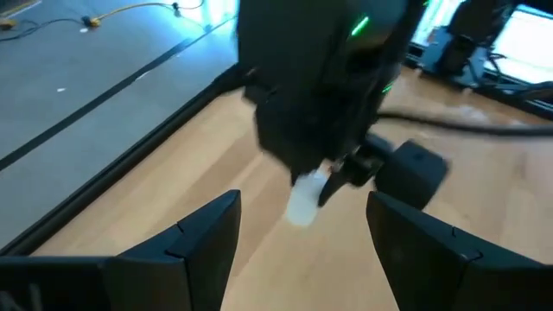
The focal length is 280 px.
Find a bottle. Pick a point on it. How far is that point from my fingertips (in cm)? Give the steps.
Where the fingertips would meet: at (304, 206), depth ≈ 11.0 cm
Bottle: at (302, 206), depth ≈ 29.9 cm
Forward = object depth - fingertip depth = 29.9 - 11.0 = 18.9 cm
Right of the fingertips ≈ 1.5 cm
Down from the fingertips ≈ 3.2 cm
Total distance = sqrt(forward^2 + right^2 + down^2) = sqrt(18.9^2 + 1.5^2 + 3.2^2) = 19.2 cm
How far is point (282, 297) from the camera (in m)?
0.347
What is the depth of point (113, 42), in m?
2.092
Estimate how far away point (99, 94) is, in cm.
175.6
